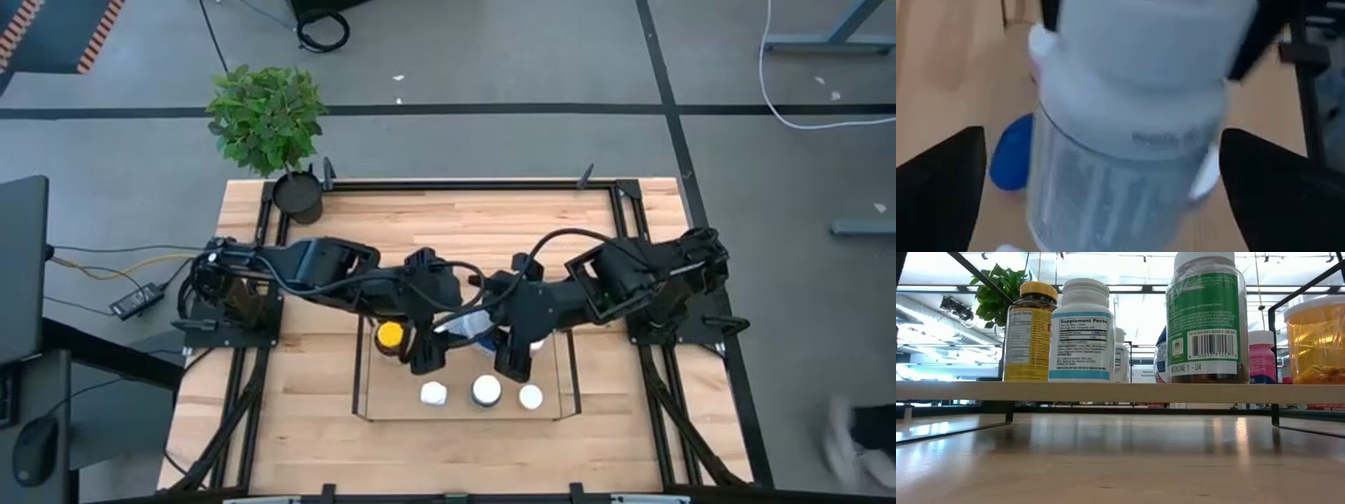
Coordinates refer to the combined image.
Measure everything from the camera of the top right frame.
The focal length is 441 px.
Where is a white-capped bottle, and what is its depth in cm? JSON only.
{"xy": [1128, 105], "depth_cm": 9.8}
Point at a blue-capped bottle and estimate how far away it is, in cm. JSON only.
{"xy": [1010, 149], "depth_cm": 32.3}
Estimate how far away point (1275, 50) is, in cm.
53.0
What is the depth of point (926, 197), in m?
0.070
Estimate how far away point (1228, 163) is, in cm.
10.3
